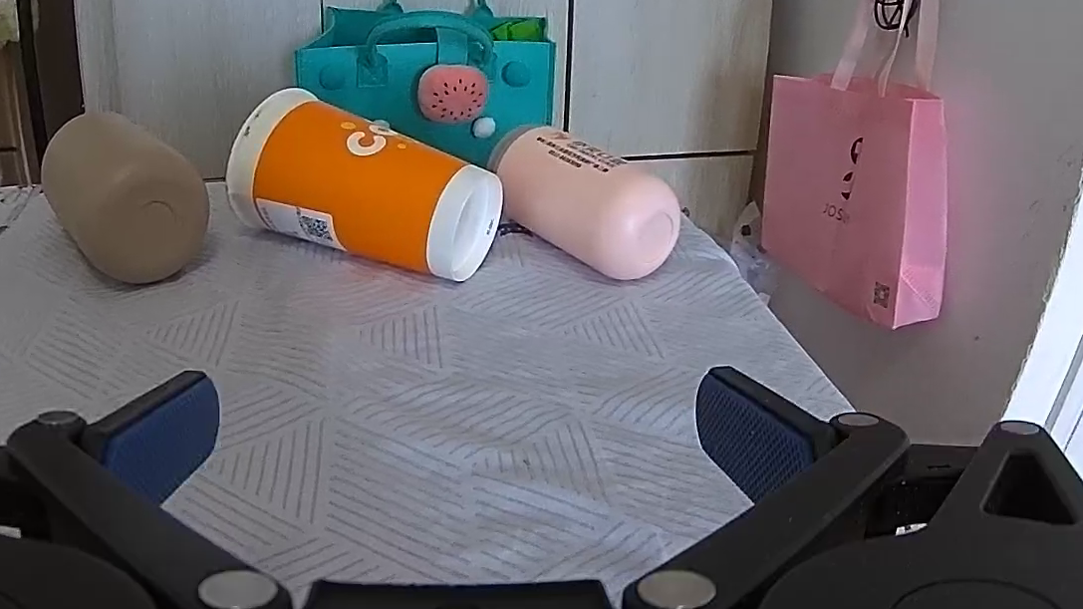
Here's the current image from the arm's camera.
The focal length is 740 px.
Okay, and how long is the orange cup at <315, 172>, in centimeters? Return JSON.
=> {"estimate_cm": 15.1}
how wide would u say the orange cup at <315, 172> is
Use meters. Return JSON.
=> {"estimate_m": 0.072}
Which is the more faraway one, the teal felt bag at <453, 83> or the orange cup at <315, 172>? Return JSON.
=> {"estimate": "teal felt bag"}
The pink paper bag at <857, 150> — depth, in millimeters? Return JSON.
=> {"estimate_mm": 807}
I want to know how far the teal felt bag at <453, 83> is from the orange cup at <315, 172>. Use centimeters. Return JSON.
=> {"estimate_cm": 44.3}
